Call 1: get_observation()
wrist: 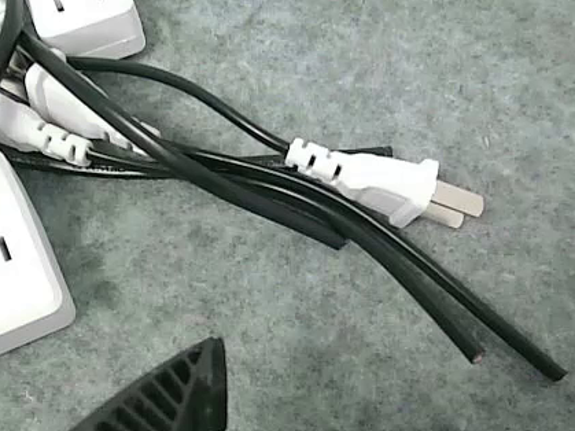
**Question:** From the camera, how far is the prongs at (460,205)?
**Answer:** Roughly 18.1cm from the viewpoint.

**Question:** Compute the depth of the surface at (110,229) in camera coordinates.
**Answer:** I'd estimate 17.8cm.

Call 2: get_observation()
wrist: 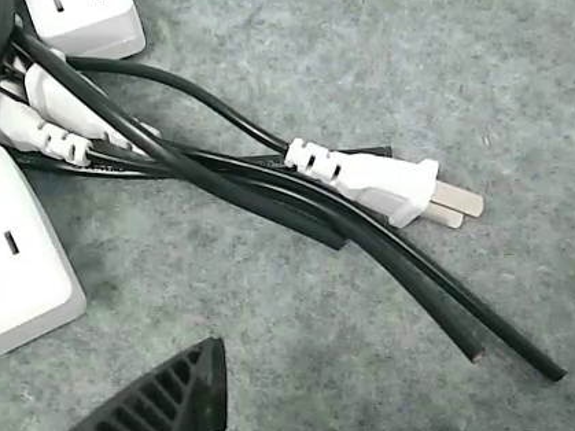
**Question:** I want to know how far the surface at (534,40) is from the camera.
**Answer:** It's roughly 21.1cm from the lens.

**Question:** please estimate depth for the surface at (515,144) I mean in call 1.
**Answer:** Looks like 19.3cm.

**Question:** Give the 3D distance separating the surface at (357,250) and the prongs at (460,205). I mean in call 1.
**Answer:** My estimate is 3.3cm.

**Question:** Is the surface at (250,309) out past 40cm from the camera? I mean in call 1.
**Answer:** no

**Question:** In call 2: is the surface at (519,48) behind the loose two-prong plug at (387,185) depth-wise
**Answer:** yes

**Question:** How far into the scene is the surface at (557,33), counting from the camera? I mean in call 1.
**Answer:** The surface at (557,33) sits about 21.2cm away.

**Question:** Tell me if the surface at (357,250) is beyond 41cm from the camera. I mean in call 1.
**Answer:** no

